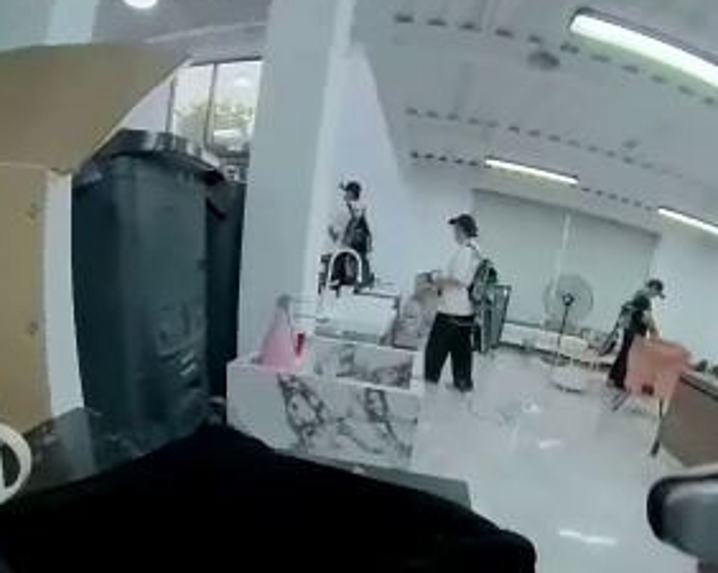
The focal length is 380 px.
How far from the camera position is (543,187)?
471.5 cm

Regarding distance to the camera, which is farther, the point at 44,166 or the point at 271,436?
the point at 271,436

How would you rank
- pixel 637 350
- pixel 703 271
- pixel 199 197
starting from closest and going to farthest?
pixel 199 197, pixel 637 350, pixel 703 271

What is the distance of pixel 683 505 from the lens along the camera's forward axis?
3.57 inches

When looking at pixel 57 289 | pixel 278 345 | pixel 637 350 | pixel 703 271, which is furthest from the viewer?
pixel 703 271

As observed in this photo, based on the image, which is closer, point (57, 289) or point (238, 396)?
point (57, 289)

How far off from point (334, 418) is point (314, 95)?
1.059 meters

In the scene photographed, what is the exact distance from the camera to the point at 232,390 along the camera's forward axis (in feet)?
2.772

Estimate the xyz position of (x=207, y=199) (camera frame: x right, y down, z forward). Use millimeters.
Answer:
(-528, -323, 1373)

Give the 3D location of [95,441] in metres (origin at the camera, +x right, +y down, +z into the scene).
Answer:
(-0.291, 0.150, 0.349)

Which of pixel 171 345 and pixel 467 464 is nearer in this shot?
pixel 171 345

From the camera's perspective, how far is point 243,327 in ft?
4.530

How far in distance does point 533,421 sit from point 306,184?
106.78 inches

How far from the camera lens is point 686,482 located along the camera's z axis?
0.099m

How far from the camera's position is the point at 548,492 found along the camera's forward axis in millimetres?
1893

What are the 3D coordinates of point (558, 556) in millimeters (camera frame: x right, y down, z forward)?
(970, 1215, 1371)

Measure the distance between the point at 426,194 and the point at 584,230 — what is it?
2035 mm

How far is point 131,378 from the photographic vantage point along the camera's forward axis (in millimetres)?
860

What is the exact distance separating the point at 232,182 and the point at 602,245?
468.4 cm

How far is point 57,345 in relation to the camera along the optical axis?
58.0 cm

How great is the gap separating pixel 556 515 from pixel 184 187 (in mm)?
2241

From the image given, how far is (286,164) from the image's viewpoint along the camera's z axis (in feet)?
4.369

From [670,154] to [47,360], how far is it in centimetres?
508.5
